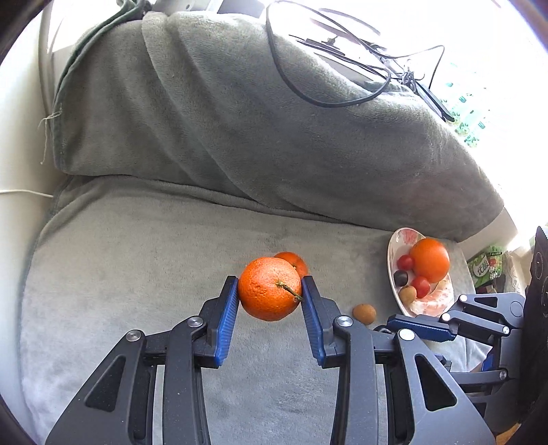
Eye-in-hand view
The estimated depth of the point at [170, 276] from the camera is 7.2 in.
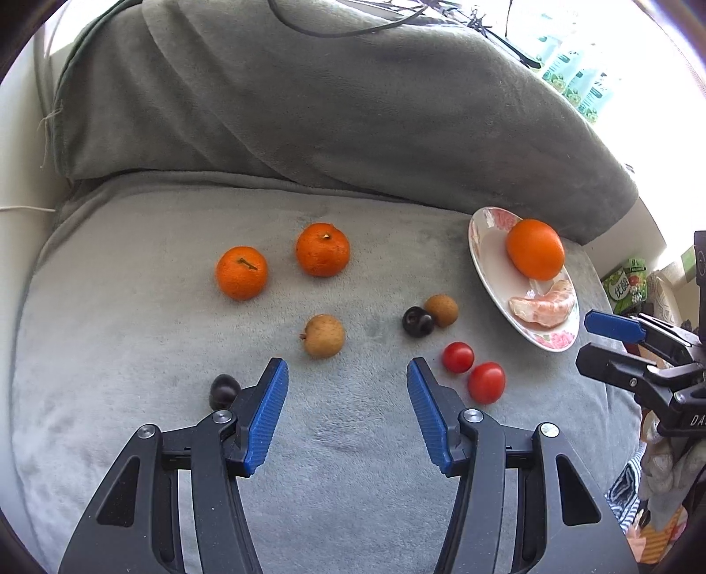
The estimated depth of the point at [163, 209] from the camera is 8.0 in.
